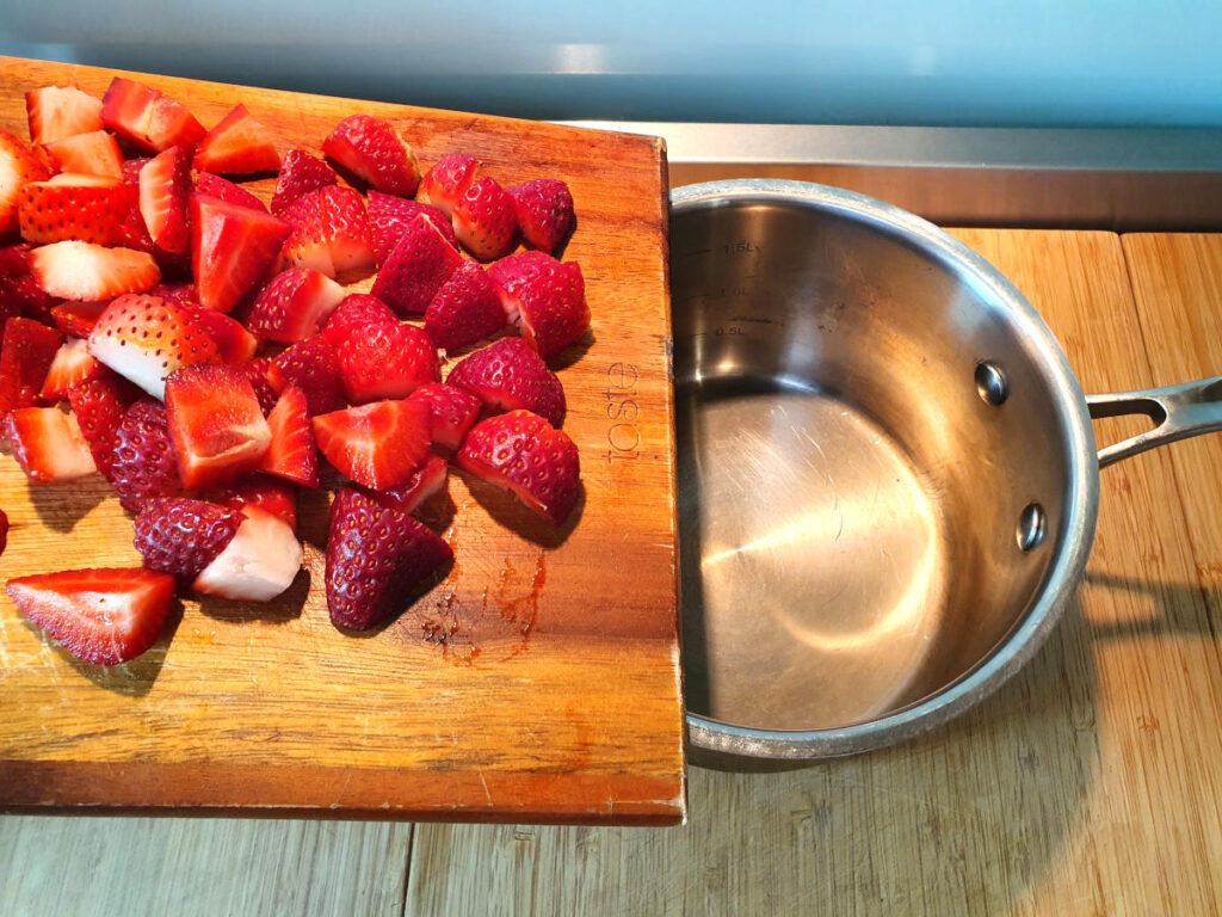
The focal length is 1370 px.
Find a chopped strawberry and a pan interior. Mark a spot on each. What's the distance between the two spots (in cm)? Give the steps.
Chopped strawberry: at (375, 560), depth ≈ 29.6 cm
Pan interior: at (847, 465), depth ≈ 42.0 cm
Difference in the image plane ≈ 12.5 cm
Depth difference = 42.0 − 29.6 = 12.4 cm
Straight-line distance = √(difference in the image plane² + depth difference²) = √(12.5² + 12.4²) = 17.6 cm
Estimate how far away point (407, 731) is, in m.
0.295
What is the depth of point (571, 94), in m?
0.427
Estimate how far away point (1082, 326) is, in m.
0.432
